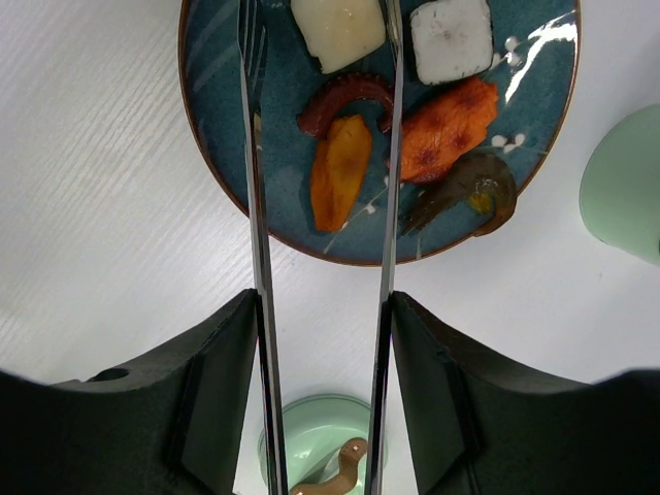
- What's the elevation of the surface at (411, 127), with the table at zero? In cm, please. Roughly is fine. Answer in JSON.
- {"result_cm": 2}
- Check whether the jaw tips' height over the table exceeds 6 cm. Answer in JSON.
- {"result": true}
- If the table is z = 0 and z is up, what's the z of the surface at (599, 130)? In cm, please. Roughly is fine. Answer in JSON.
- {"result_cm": 0}
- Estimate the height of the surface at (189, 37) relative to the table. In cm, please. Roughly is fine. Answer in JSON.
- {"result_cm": 3}
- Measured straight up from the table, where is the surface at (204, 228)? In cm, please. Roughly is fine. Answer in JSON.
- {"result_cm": 0}
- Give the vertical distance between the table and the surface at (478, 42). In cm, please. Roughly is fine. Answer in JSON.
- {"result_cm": 3}
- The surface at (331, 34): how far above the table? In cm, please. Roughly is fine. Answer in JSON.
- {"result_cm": 3}
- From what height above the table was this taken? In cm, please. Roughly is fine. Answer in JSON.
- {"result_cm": 25}
